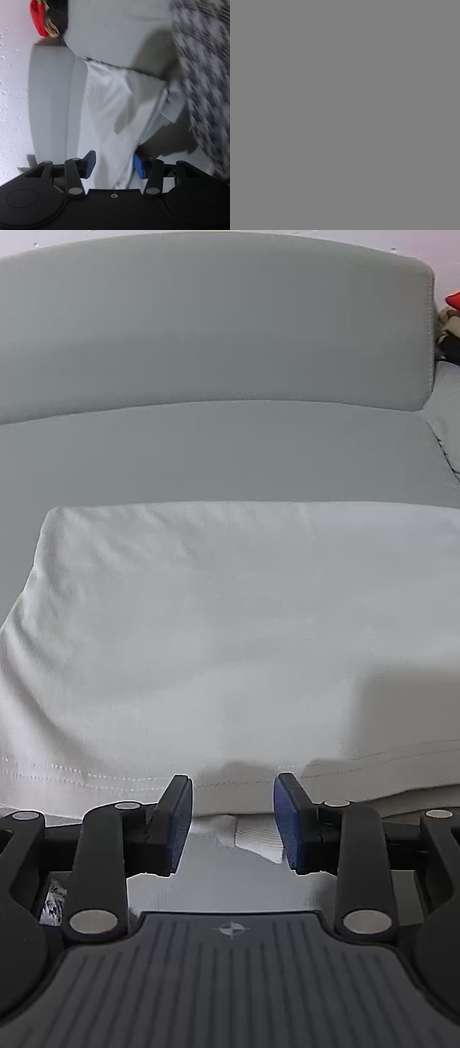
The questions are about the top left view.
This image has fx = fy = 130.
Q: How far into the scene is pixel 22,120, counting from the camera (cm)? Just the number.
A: 74.7
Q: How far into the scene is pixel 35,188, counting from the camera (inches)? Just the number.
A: 2.0
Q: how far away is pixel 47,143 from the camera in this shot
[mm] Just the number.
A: 773
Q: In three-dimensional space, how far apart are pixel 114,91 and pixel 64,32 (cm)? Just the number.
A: 41.6
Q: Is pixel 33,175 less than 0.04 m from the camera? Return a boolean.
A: False
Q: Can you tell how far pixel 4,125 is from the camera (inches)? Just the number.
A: 27.1
